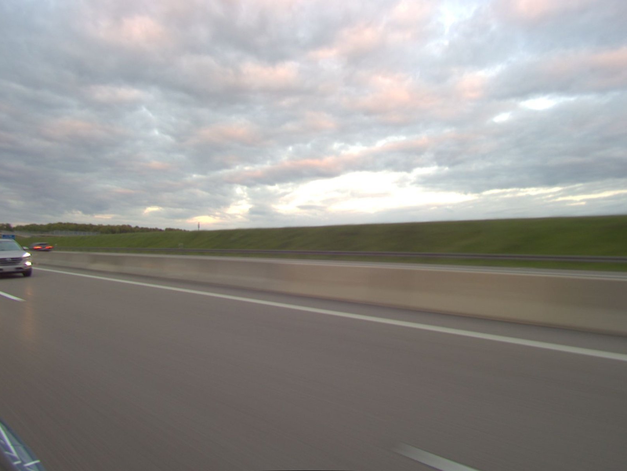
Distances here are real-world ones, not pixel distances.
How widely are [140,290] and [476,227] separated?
26.8 m

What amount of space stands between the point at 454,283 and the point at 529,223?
25355mm

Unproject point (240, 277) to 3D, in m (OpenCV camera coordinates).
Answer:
(-2.23, 1.25, 11.91)

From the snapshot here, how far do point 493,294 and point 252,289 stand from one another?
21.4ft

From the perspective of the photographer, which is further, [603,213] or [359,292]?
[603,213]

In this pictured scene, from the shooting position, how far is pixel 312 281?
32.8ft

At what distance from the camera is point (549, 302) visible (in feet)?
21.4

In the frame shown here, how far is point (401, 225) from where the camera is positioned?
3644 centimetres

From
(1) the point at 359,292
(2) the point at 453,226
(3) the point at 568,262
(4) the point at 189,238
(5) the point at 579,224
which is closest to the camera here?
(1) the point at 359,292

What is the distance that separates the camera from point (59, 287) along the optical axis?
500 inches

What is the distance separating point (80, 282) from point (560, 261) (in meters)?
25.8

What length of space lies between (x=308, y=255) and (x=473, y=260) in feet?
52.3

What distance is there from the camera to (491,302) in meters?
7.09

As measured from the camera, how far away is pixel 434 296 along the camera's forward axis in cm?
779

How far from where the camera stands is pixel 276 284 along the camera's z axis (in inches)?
424

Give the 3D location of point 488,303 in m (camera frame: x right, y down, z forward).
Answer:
(3.18, 1.19, 7.13)

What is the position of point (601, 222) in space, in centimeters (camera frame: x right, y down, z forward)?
(1908, -84, 2609)

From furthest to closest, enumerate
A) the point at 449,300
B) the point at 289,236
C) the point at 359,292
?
the point at 289,236, the point at 359,292, the point at 449,300

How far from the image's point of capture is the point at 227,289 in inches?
455

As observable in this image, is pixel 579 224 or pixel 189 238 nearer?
pixel 579 224

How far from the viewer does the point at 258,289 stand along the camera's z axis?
11026mm

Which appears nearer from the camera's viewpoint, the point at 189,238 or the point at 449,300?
the point at 449,300

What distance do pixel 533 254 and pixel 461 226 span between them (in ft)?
23.0
